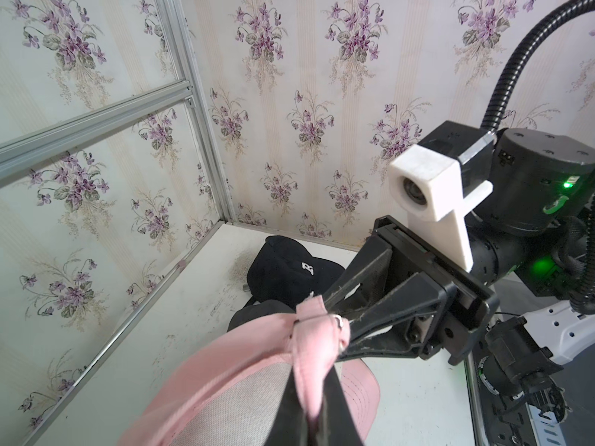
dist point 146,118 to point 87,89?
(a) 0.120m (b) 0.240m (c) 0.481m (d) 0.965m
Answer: (a) 0.120m
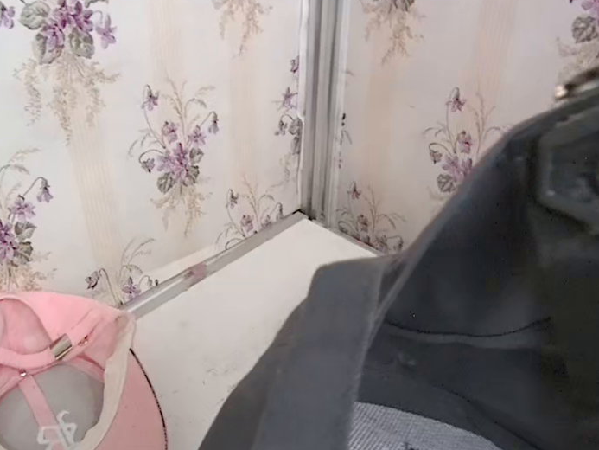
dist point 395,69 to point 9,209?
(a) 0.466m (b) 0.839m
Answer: (a) 0.466m
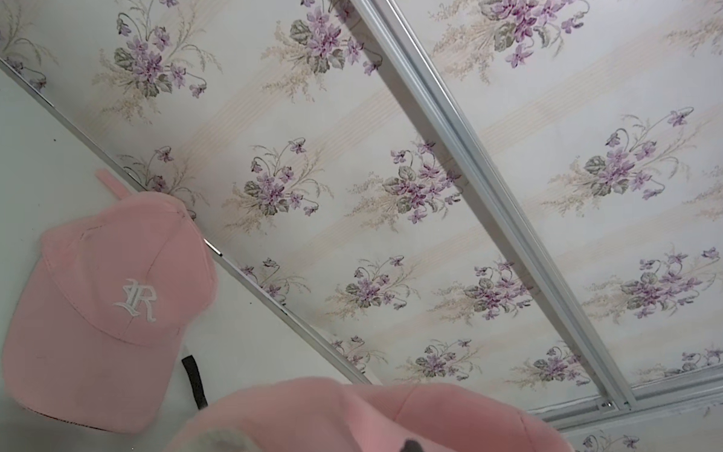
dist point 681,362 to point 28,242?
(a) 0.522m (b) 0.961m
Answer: (b) 0.961m
